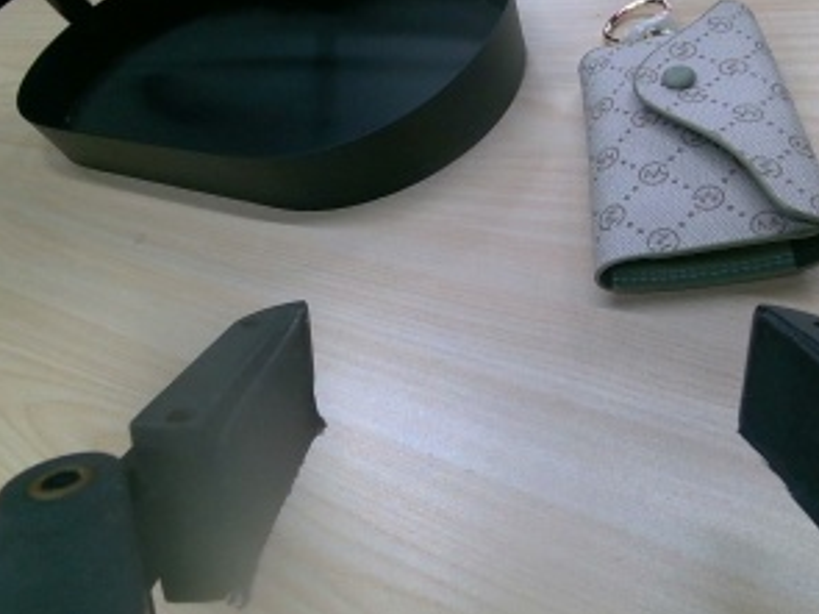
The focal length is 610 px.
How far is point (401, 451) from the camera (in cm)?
17.2
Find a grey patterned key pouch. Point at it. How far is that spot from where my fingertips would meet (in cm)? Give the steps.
Where the fingertips would meet: pixel (521, 334), depth ≈ 11.2 cm
Grey patterned key pouch: pixel (714, 204), depth ≈ 16.7 cm
Forward = object depth - fingertip depth = 16.7 - 11.2 = 5.5 cm
Right of the fingertips ≈ 5.8 cm
Down from the fingertips ≈ -3.3 cm
Total distance = sqrt(forward^2 + right^2 + down^2) = sqrt(5.5^2 + 5.8^2 + (-3.3)^2) = 8.6 cm
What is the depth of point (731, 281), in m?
0.173
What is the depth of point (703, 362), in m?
0.163
